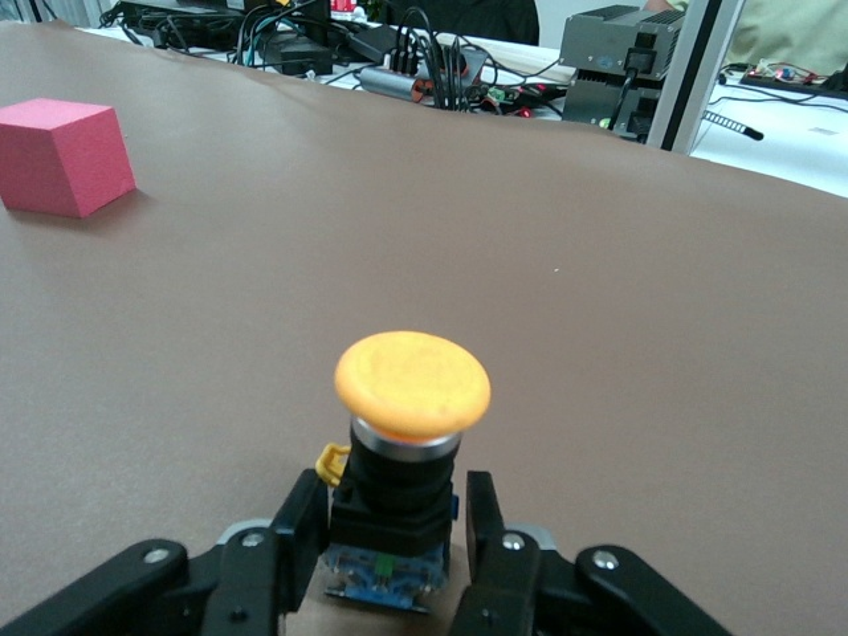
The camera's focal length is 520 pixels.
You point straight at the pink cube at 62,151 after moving 22.0 cm left and 15.6 cm up.
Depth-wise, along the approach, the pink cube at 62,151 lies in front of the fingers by 17.0 cm.
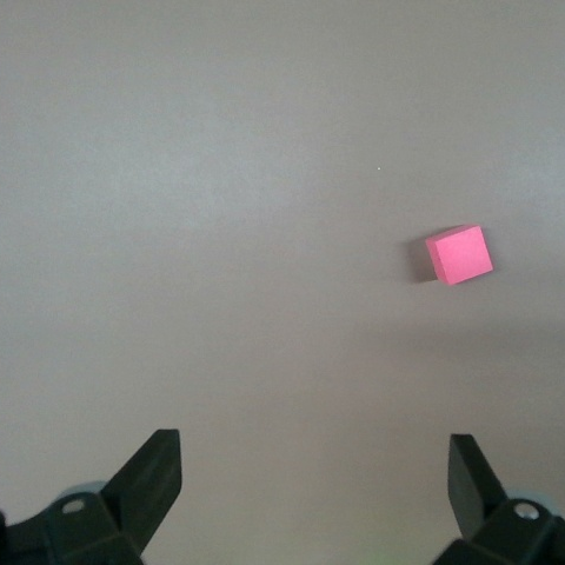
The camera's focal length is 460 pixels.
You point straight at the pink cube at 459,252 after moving 15.3 cm right and 7.0 cm up.
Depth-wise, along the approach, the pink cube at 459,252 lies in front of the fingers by 41.1 cm.
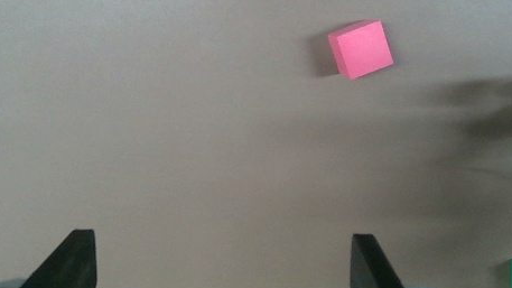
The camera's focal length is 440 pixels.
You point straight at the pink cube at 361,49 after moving 14.9 cm right and 8.4 cm up.
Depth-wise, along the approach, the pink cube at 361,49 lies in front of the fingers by 39.6 cm.
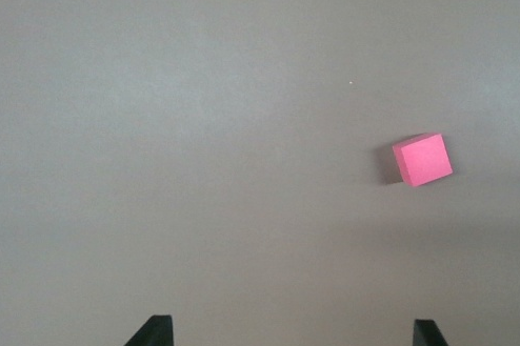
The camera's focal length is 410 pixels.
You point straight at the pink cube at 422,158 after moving 15.3 cm right and 6.9 cm up.
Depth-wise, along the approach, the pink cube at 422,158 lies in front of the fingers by 41.1 cm.
